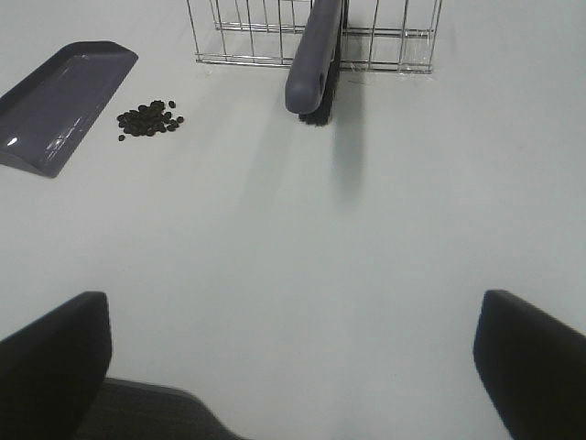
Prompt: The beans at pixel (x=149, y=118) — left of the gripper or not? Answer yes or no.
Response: Yes

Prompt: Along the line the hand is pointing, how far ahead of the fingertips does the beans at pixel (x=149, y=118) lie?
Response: Around 421mm to go.

